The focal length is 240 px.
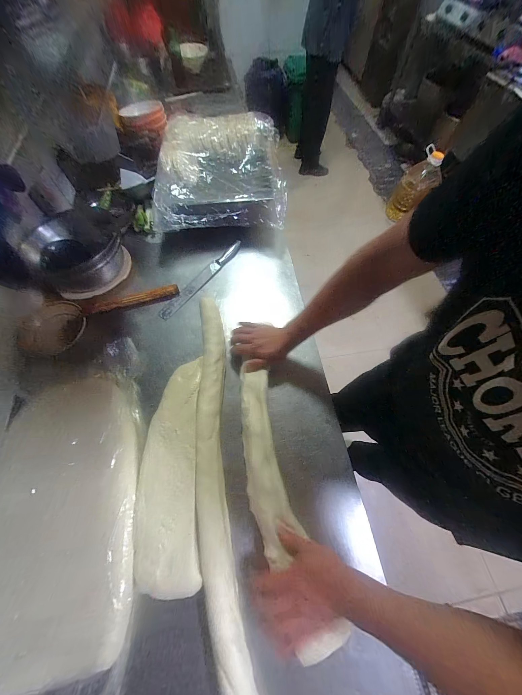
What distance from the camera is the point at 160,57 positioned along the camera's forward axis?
1216 mm

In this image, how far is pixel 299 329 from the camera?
1.712 feet

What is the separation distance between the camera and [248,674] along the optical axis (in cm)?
36.1

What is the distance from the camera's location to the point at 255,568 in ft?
1.43

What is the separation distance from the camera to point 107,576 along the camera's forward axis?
424mm

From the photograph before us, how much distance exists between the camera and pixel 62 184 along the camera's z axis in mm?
740

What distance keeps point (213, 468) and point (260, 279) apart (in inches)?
21.66

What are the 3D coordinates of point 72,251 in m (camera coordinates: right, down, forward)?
(-0.560, -0.286, 0.702)

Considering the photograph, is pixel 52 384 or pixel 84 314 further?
pixel 84 314

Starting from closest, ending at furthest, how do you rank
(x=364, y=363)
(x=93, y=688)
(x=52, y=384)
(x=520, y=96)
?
(x=93, y=688) < (x=52, y=384) < (x=364, y=363) < (x=520, y=96)

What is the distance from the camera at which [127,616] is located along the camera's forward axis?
408mm

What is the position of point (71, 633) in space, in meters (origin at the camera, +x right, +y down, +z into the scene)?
(-0.310, 0.469, 0.387)

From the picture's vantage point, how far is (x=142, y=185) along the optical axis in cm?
81.9

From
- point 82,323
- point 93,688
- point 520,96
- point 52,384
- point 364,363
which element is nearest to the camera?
point 93,688

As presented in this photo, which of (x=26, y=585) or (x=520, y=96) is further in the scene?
(x=520, y=96)

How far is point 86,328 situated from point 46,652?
628 mm

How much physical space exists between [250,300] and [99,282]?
0.46 meters

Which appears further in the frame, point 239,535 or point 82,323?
point 82,323

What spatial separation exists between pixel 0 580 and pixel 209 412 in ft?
1.45

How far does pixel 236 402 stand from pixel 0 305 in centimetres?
66.8

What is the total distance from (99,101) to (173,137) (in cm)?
23.9

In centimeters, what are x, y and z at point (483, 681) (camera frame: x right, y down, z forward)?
(22.4, 33.6, 23.8)

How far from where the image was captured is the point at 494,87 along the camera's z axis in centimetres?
161.6
